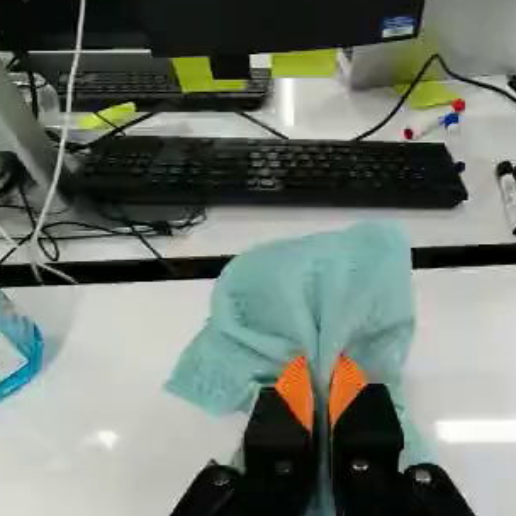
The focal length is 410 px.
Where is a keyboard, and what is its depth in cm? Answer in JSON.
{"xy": [187, 170], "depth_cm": 46.2}
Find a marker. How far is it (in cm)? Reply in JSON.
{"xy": [508, 185], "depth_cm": 46.9}
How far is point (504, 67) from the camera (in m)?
0.644
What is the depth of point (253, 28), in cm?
39.1
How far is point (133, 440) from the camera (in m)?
0.309
